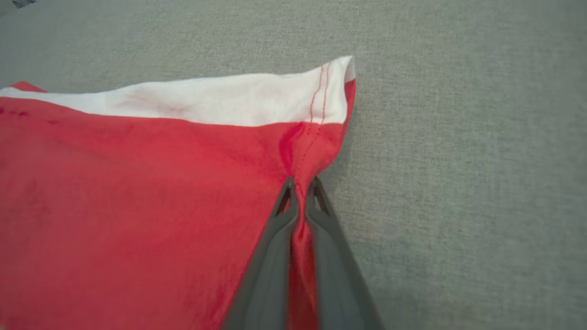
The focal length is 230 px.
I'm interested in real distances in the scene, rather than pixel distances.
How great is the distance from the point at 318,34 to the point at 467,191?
0.14 m

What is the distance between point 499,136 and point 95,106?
9.95 inches

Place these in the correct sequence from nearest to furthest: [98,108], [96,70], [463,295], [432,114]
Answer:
[463,295] < [432,114] < [98,108] < [96,70]

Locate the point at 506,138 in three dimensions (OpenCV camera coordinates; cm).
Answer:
(11.1, -1.4, 11.5)

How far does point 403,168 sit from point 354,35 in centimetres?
10.1

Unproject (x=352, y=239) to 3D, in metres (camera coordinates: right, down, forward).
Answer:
(0.030, 0.037, 0.112)

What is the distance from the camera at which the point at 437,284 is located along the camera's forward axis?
3.94 inches

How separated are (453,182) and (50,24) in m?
0.45

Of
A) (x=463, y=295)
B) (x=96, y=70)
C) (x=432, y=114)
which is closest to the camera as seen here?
(x=463, y=295)

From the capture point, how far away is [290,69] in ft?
0.51

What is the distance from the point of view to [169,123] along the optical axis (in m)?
0.14

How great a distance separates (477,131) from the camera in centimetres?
11.8

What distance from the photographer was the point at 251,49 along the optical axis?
168 millimetres

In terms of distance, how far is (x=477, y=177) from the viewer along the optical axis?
11.1 centimetres

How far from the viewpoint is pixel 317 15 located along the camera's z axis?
17.1 cm

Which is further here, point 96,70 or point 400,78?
point 96,70

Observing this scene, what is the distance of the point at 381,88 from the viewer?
0.448 feet

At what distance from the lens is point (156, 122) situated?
144 mm

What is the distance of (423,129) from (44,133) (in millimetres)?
257

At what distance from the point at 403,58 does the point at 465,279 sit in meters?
0.13

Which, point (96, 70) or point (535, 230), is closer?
point (535, 230)

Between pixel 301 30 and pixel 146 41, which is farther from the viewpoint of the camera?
pixel 146 41

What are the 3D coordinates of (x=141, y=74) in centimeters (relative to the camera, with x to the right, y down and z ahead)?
(-12.3, -7.3, 18.1)
